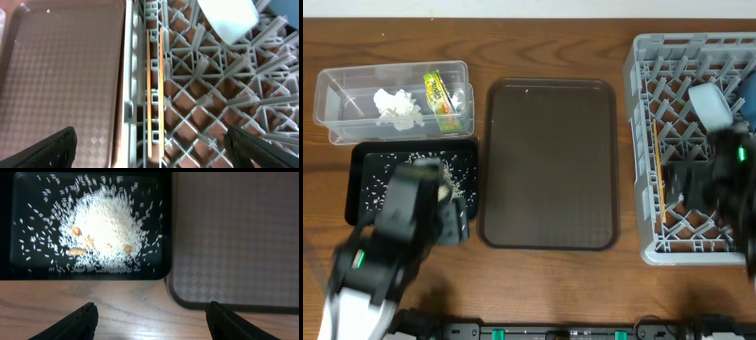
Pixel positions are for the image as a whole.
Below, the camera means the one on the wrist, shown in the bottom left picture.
Question: Is the black tray near 28,273 further left than the gripper is? Reply YES or NO.
Answer: YES

Question: Camera-to-black tray near 28,273 range in centimeters?
Answer: 24.4 centimetres.

